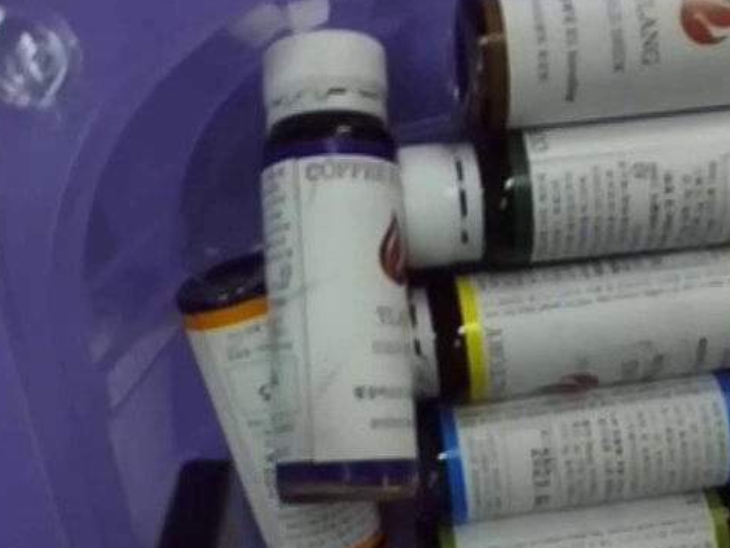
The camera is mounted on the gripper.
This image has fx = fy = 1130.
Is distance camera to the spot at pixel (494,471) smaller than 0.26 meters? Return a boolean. true
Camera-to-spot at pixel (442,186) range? 0.196 meters.
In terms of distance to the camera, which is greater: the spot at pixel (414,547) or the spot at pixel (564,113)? The spot at pixel (414,547), by depth.
